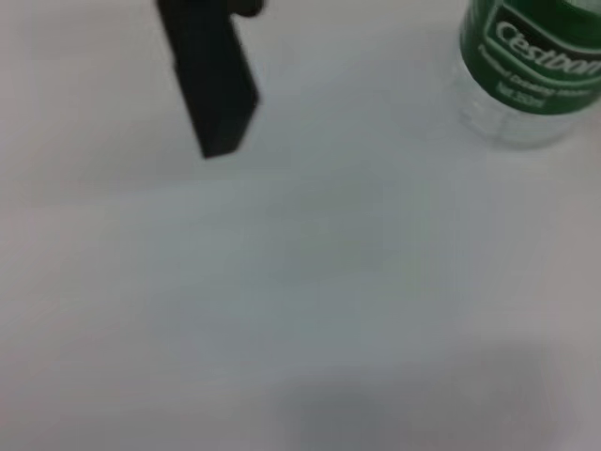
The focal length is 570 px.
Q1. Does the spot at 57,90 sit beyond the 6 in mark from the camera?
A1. yes

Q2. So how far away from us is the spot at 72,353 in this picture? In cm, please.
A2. 20.5 cm, roughly.

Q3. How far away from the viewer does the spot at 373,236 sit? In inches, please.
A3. Looks like 8.6 in.

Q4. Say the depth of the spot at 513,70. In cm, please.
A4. About 19.3 cm.

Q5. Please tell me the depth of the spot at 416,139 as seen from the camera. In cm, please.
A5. 23.3 cm from the camera.

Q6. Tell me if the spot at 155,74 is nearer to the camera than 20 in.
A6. yes

